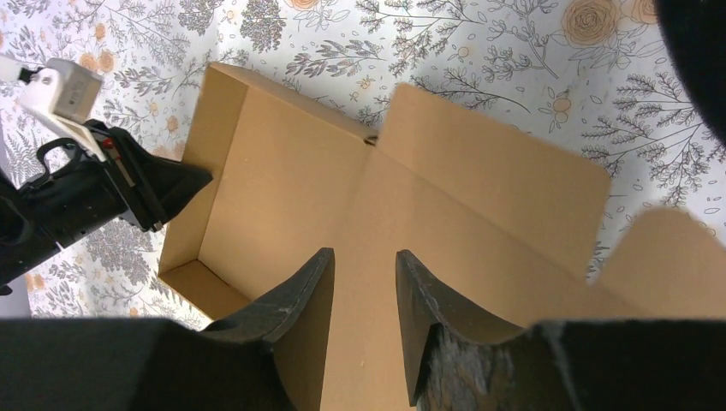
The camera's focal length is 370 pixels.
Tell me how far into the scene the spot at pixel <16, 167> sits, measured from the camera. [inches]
24 inches from the camera.

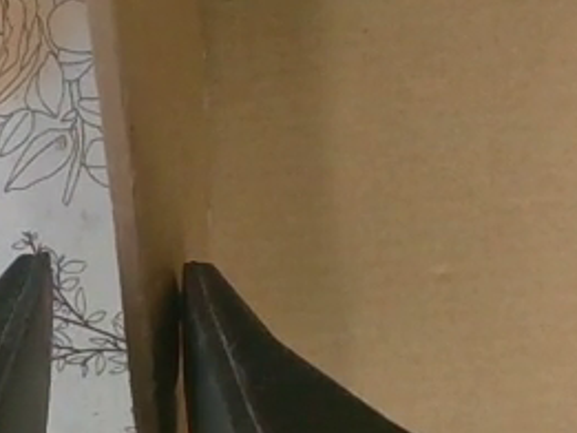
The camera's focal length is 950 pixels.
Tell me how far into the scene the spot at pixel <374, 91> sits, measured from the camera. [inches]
7 inches from the camera.

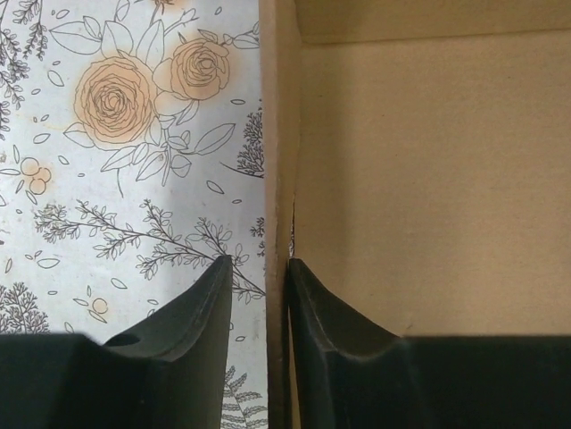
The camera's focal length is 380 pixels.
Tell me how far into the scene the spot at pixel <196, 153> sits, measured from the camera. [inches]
6 inches from the camera.

